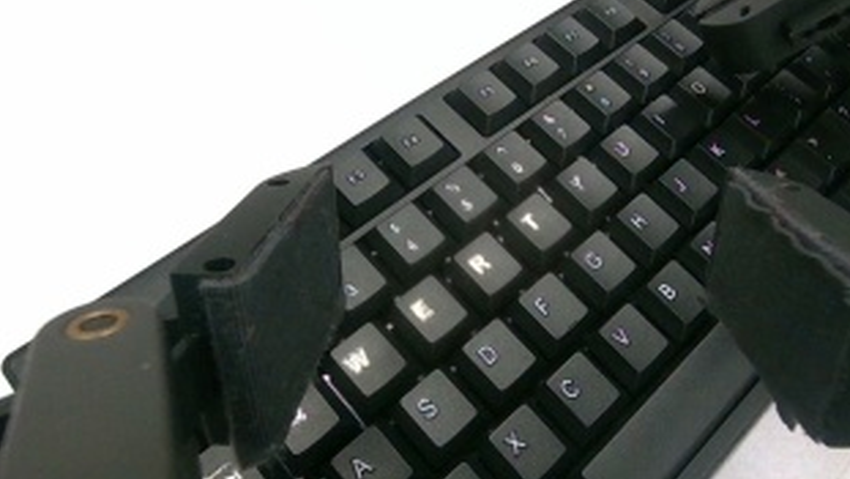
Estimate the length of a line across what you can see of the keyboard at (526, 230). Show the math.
Actual size ≈ 12.5 cm
Opposite edges: (388, 118), (756, 416)
Size in the image = √((756 - 388)² + (416 - 118)²) = 474 px
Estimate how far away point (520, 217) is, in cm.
15.7
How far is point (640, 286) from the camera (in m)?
0.158
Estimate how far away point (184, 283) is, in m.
0.075
